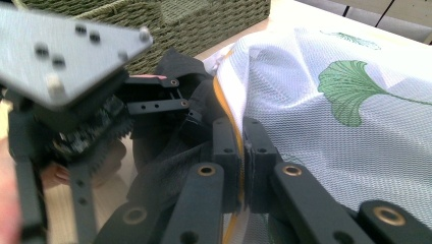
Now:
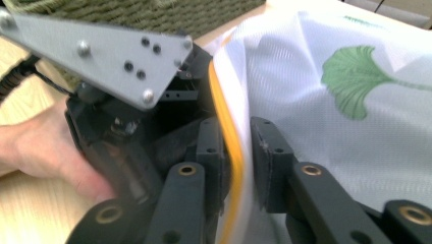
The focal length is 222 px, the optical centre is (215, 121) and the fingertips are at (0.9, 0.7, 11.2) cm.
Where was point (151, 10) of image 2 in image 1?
[159, 27]
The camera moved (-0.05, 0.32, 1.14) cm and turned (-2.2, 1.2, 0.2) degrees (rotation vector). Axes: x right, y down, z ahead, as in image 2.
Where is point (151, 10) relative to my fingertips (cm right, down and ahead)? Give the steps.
In image 1: (159, 27)
Lens distortion: small
Without the rotation = (159, 27) rotated by (2.2, -1.2, -0.2) degrees = (153, 16)
Disparity in y = 16 - 10 = 6 px, too small to triangulate
Depth by eye: about 29.2 cm
Right of the camera = (x - centre x) * depth / focal length = (151 - 215) * 29.2 / 222 = -8.4 cm
Down from the camera = (y - centre y) * depth / focal length = (10 - 121) * 29.2 / 222 = -14.6 cm
From the fingertips = (right, down, depth) - fingertips = (-8.4, -14.6, 29.2) - (0.9, 0.7, 11.2) = (-9.3, -15.3, 18.0) cm
Between the fingers? no
